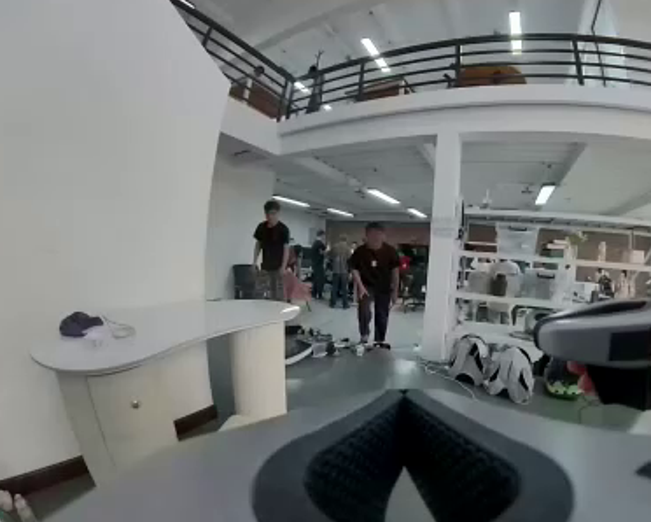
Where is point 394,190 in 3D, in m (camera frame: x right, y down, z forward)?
(1.480, -1.584, 5.540)

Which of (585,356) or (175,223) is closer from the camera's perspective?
(585,356)

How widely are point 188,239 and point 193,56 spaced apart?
101.8 centimetres

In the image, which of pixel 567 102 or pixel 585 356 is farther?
pixel 567 102

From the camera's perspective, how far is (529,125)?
6.000ft

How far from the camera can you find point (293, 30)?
13.851 feet

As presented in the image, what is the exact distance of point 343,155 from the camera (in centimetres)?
425.8

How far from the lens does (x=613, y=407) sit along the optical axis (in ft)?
3.621

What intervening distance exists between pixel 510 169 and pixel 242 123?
13.048 ft

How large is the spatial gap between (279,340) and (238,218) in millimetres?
4011

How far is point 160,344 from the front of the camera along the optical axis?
2.840 feet

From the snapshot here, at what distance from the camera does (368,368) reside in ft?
7.749

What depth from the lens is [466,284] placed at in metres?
2.578

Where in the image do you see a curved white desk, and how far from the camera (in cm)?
(168,333), 96.1 cm

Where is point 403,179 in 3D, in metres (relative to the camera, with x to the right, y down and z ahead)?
(1.546, -1.693, 5.081)

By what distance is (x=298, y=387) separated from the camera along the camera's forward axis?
6.702 ft

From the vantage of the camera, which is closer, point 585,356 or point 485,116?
point 585,356

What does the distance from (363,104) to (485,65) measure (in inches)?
60.86
